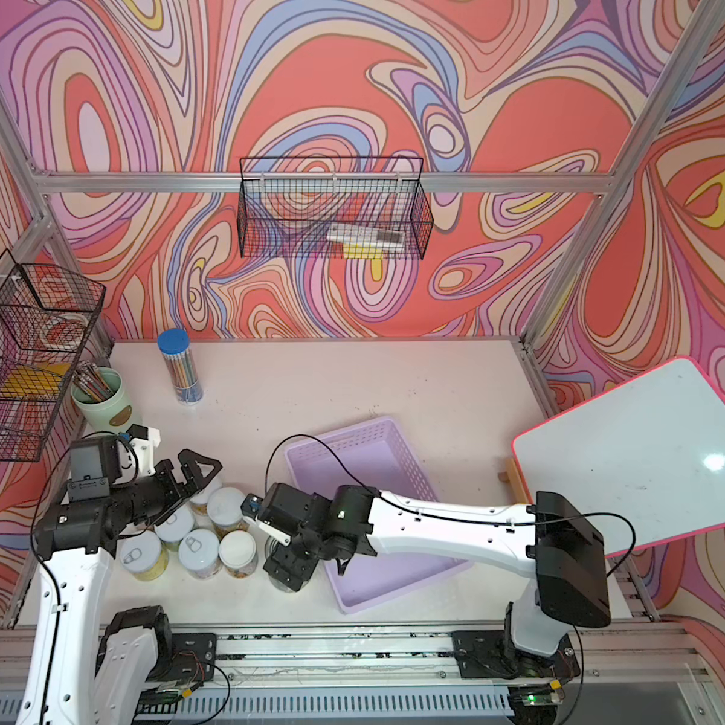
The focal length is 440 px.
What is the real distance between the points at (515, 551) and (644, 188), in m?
0.820
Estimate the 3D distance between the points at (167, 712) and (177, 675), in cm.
6.7
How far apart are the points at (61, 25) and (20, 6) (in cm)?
6.0
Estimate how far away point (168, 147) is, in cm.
87.7
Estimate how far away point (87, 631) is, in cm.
43.7
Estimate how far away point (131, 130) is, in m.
0.849
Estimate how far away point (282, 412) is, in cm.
107.2
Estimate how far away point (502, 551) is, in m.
0.452
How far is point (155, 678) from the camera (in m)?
0.719
